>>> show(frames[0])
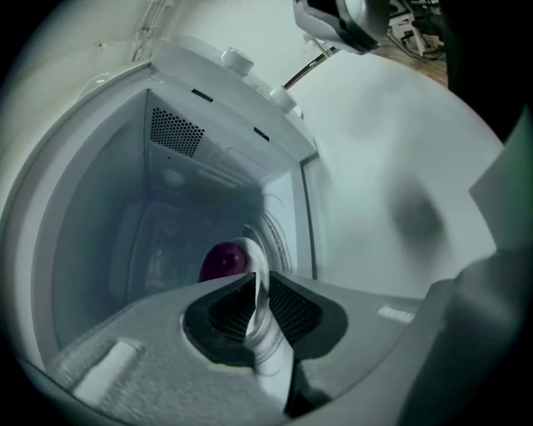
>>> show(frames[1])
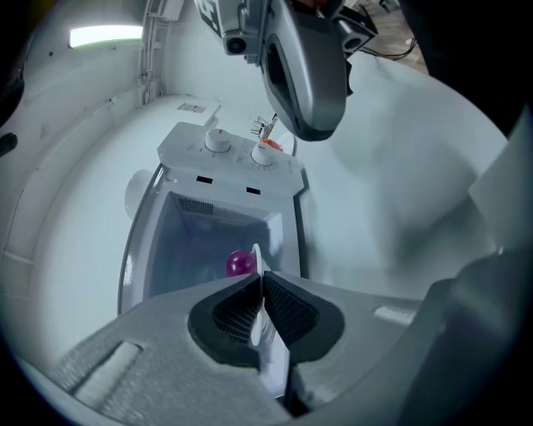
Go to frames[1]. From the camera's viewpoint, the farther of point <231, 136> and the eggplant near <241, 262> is point <231, 136>.
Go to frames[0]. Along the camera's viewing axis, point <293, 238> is 5.1 inches out.
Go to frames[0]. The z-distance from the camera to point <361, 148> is 5.6 inches.
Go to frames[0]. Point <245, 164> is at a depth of 6.0 inches.
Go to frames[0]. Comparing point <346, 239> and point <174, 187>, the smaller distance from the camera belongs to point <346, 239>.
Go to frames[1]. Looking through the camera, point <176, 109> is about 73.1 inches away.
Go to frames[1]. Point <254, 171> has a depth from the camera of 7.6 inches.
